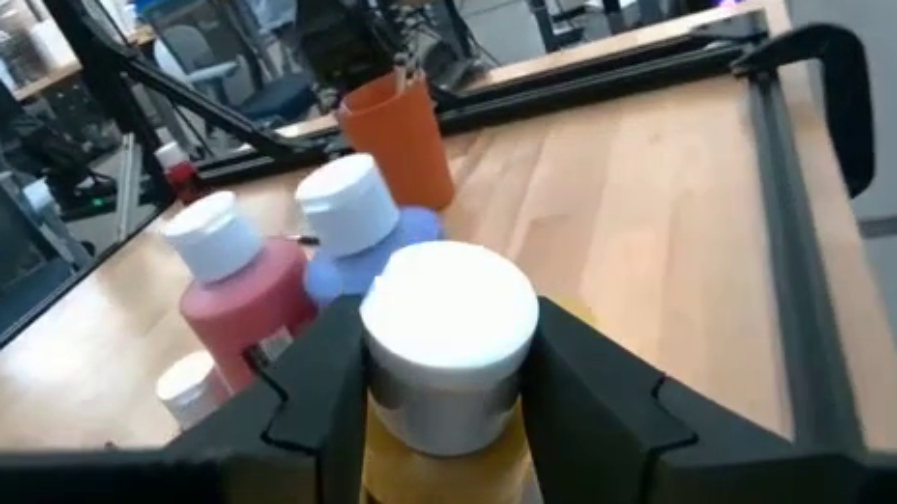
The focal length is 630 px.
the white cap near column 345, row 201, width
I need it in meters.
Roughly 0.03 meters
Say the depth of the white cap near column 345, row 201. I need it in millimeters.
Roughly 186 millimeters
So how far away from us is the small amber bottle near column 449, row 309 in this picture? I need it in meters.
Roughly 0.09 meters
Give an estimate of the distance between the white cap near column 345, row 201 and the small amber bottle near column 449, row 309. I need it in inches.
Roughly 4 inches
